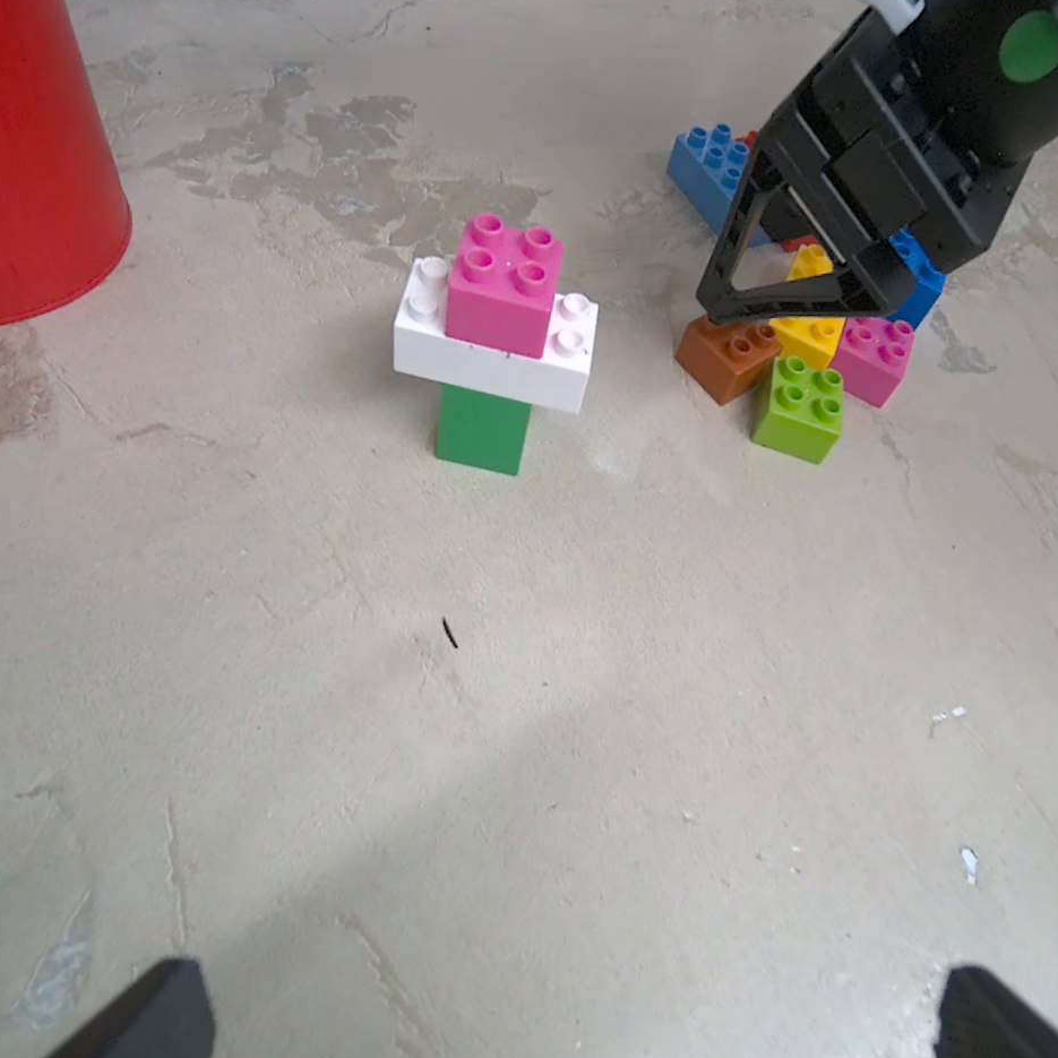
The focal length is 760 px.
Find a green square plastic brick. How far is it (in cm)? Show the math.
Position in the image: (801, 396)
Endpoints: (786, 453), (815, 368)
Span in pixels = √((815 − 786)² + (453 − 368)²) = 90 px
True span ≈ 3.7 cm
Distance from the camera = focal length × true span / span in pixels = 760 × 3.7 / 90 = 31.2 cm
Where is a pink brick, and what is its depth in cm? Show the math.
Position in the image: (507, 268)
Endpoints: (490, 346), (516, 230)
Span in pixels = √((516 − 490)² + (346 − 230)²) = 119 px
True span ≈ 3.6 cm
Distance from the camera = focal length × true span / span in pixels = 760 × 3.6 / 119 = 23.0 cm
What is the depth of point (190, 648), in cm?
23.4
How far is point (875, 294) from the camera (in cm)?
26.0
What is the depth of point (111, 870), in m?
0.201
